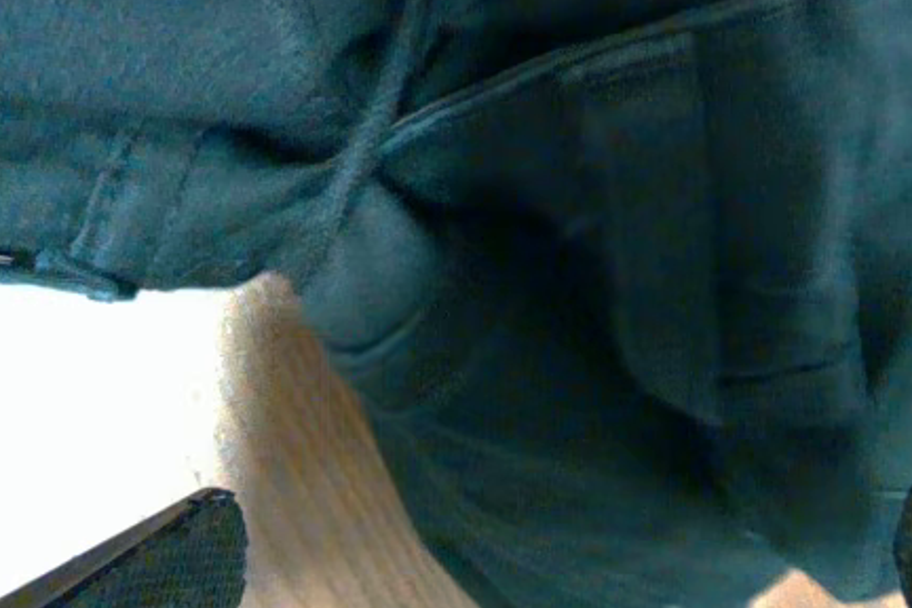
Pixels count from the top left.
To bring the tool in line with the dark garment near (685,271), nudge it right.
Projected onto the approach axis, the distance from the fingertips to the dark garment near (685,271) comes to 2.1 centimetres.
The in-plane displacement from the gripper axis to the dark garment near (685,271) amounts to 2.0 centimetres right and 2.9 centimetres up.
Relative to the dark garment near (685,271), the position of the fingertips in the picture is lower.
